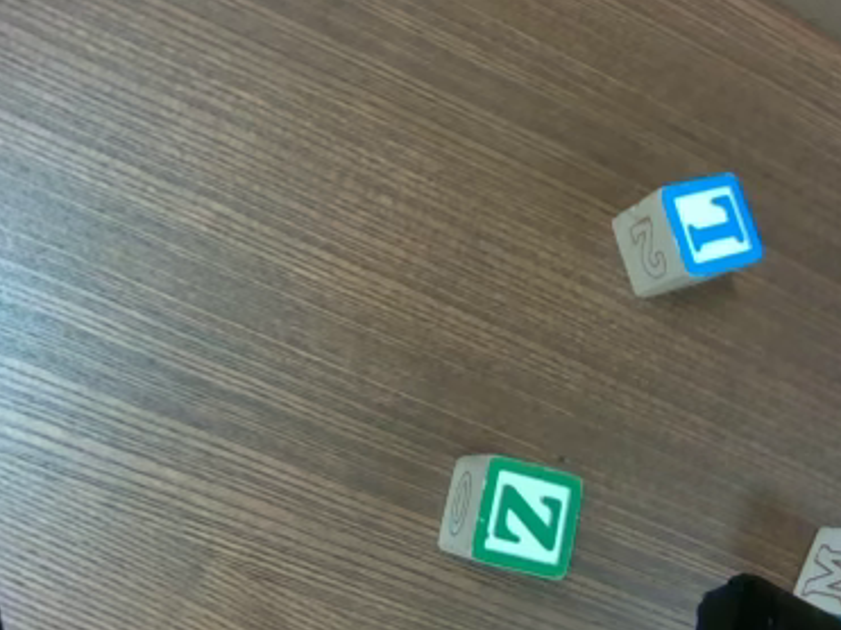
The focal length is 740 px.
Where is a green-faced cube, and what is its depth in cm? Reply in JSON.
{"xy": [511, 513], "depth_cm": 20.8}
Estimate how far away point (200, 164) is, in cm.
24.2
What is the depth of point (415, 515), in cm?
23.5
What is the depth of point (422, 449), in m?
0.240
